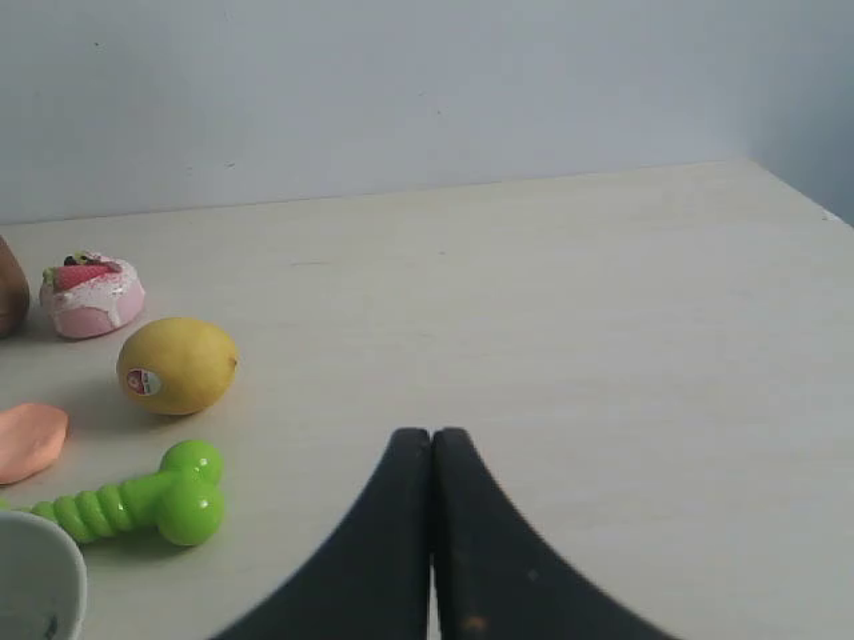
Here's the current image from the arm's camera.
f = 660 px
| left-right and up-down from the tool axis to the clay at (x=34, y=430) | 23.2 centimetres left / 14.0 centimetres down |
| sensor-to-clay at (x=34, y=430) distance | 39.6 centimetres |
